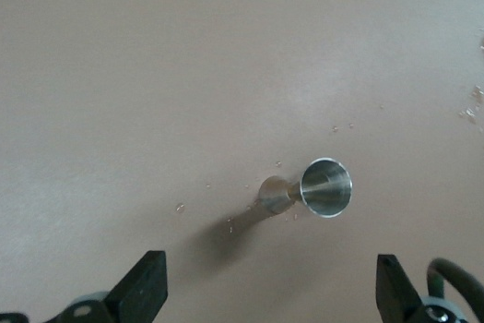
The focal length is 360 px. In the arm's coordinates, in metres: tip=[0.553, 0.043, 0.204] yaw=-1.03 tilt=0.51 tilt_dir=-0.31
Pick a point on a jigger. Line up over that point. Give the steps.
Jigger: at (323, 188)
Where the gripper would land: (201, 247)
Offset right in the image ≈ 0.081 m
Offset up in the image ≈ 0.049 m
Image right, in the arm's axes = (cos(yaw), sin(yaw)) = (cos(-1.03), sin(-1.03)) = (0.515, -0.857)
Image up, in the arm's axes = (-sin(yaw), cos(yaw)) = (0.857, 0.515)
Move = offset right × image right + offset up × image up = 0.081 × (0.515, -0.857) + 0.049 × (0.857, 0.515) = (0.084, -0.044) m
New position = tip + move = (0.553, 0.043) + (0.084, -0.044) = (0.637, -0.001) m
Distance to move = √(0.084² + (-0.044)²) = 0.095 m
Lined up before the move (within 0.02 m)? 0.095 ≥ 0.02, so no
